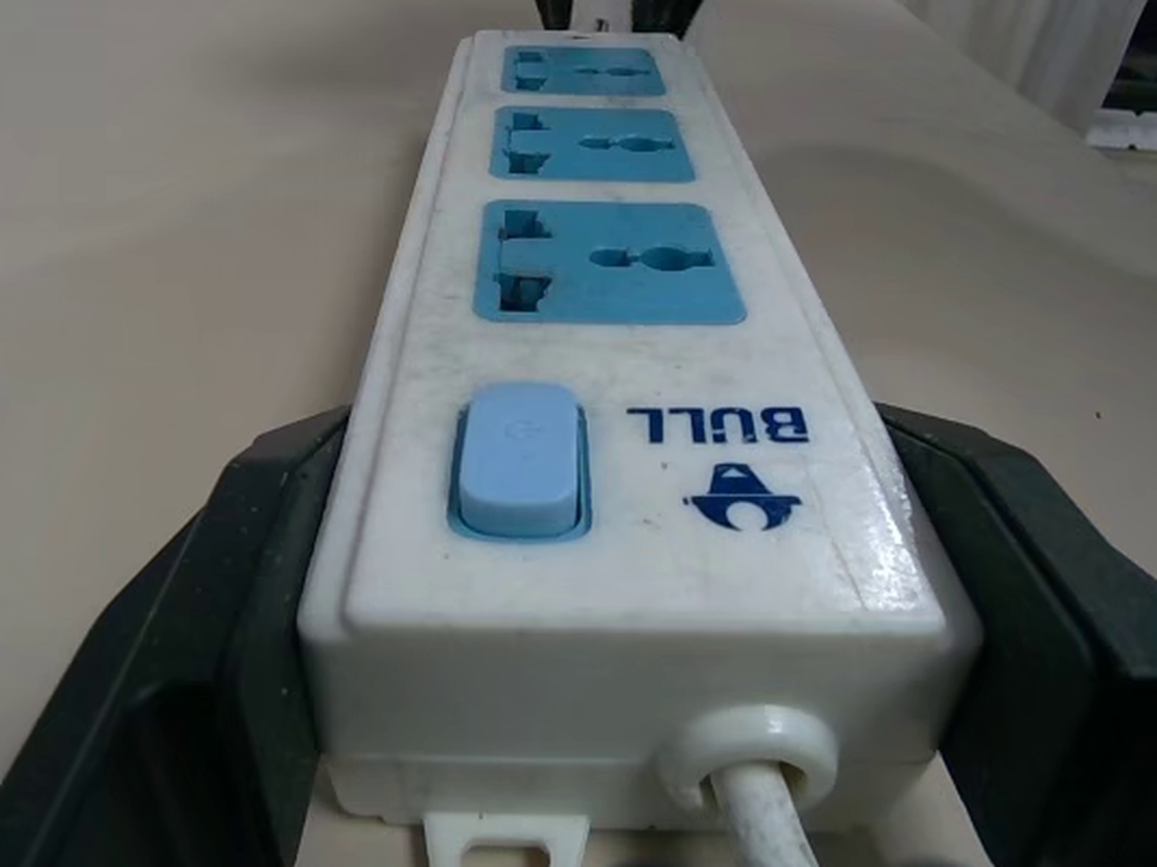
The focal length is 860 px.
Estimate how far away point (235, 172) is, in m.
0.208
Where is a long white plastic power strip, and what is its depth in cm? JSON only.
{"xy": [631, 573], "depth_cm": 7.2}
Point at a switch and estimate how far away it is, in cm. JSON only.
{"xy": [518, 454], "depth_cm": 7.8}
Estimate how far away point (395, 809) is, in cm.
8.4
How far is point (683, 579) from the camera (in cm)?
7.2
